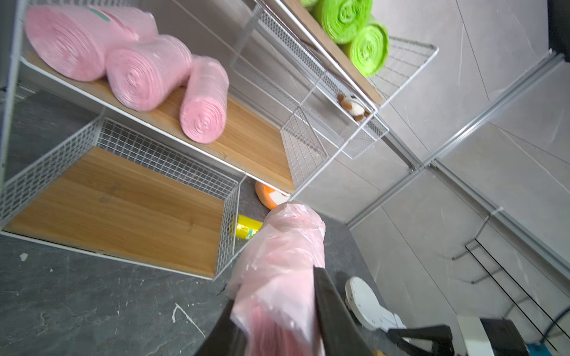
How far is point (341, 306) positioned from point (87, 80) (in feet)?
0.819

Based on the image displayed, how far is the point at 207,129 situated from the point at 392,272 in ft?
3.059

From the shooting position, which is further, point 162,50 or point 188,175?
point 188,175

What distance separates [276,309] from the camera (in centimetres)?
6.2

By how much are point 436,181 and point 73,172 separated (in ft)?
3.646

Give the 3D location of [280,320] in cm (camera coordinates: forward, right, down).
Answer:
(6.1, -0.1, 4.3)

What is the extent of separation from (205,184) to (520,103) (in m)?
1.101

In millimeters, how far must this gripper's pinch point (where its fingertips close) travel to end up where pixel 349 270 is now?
750

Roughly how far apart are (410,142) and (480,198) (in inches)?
11.21

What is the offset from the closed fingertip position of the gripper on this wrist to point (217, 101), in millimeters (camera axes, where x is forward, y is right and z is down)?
(109, -68, -117)

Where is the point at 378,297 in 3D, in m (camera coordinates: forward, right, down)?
(0.758, 0.356, 0.453)

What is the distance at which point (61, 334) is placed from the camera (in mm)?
234

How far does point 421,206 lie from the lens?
842 millimetres

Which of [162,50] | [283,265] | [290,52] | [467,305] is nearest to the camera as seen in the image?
[283,265]

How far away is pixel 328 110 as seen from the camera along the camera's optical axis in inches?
24.80

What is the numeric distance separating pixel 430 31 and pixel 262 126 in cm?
53.7

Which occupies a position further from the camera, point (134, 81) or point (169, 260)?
point (169, 260)

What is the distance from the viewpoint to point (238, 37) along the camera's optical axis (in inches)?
18.44

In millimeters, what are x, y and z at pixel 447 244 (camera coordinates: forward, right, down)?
(733, 600, 258)

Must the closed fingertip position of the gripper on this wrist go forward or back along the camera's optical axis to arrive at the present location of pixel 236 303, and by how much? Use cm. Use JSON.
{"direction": "back", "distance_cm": 3.2}

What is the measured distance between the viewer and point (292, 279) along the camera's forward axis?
0.231ft

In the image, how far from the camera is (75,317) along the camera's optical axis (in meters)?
0.248

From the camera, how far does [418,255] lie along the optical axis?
0.787 meters

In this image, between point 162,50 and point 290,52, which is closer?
point 162,50

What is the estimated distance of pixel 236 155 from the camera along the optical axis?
253 mm

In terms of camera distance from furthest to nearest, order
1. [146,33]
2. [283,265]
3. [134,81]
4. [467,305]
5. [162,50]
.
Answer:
[467,305], [146,33], [162,50], [134,81], [283,265]

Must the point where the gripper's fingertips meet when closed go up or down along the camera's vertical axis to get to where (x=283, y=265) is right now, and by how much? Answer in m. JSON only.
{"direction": "up", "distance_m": 0.017}
